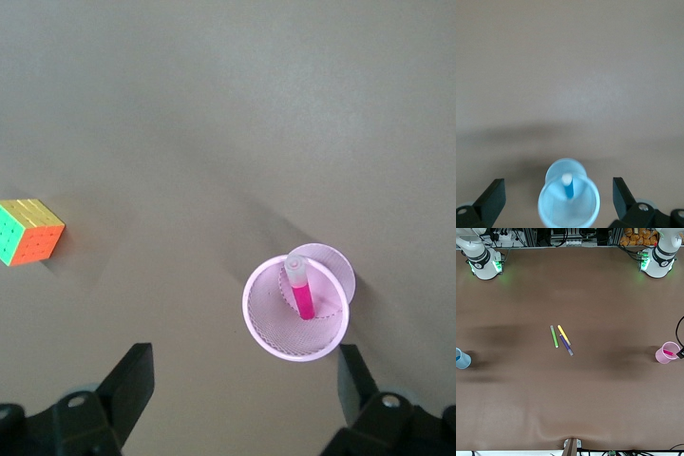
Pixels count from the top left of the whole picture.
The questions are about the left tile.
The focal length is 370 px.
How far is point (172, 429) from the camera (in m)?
0.47
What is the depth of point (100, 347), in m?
0.50
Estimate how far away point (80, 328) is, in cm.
50.6
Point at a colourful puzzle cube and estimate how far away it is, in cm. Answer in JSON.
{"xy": [22, 232], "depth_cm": 43.9}
